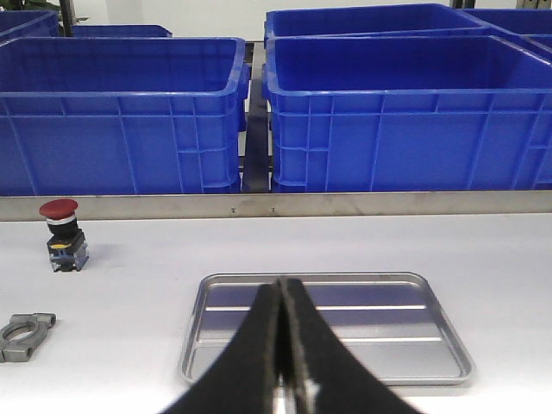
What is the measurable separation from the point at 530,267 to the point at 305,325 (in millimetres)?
491

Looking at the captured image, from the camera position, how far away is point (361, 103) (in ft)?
1.753

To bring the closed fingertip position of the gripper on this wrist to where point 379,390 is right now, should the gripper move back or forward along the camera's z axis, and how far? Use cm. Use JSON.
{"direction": "back", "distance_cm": 5.0}

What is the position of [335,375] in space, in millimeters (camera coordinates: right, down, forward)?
(10, 30, 71)

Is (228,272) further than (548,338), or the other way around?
(228,272)

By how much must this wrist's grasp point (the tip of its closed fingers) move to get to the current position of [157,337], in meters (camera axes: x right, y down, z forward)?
(-0.108, 0.095, 0.271)

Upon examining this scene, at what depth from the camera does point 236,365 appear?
0.246 feet

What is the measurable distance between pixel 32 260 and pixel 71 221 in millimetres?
90

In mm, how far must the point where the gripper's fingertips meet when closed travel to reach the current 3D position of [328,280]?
352

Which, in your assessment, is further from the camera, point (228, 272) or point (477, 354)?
point (228, 272)

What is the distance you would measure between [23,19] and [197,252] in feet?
2.861

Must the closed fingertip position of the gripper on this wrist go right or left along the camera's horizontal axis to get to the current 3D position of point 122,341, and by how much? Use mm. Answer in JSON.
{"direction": "left", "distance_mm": 139}

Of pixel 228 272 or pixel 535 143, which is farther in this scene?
pixel 535 143

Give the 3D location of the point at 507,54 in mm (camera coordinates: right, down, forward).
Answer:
(408, -248, 747)

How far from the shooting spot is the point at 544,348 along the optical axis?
371 mm

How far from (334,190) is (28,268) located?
396 mm

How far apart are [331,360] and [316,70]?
79.5 centimetres

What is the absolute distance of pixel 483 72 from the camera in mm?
806

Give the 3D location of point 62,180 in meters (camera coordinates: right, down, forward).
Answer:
(-0.292, -0.023, 0.593)

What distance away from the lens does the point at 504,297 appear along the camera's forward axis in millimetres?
435

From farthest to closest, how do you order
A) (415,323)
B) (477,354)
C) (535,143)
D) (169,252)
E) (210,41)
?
(210,41) → (535,143) → (169,252) → (415,323) → (477,354)

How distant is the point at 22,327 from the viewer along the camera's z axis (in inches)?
15.41

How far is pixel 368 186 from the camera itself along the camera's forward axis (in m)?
0.605

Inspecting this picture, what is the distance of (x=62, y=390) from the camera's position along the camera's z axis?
334mm

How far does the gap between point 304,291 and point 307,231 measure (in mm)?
465

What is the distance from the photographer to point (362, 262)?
1.628ft

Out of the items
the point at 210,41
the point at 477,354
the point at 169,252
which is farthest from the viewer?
the point at 210,41
